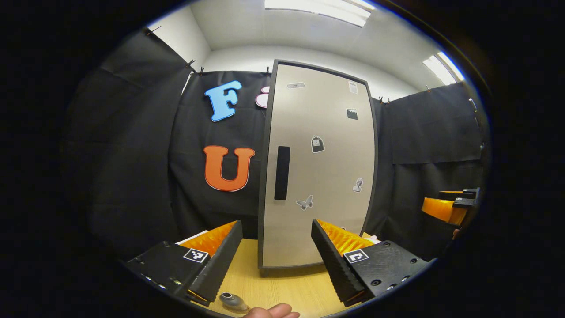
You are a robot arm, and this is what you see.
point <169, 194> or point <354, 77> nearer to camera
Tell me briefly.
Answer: That's point <354, 77>.
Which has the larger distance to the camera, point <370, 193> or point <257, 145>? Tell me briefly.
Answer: Point <257, 145> is further away.
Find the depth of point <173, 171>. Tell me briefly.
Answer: It's 682 millimeters away.
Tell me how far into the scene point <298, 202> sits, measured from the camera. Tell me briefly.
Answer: It's roughly 351 millimeters from the lens.
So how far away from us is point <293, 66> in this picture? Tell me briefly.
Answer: Roughly 360 millimeters.
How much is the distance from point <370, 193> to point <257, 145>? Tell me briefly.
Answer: 637 millimeters
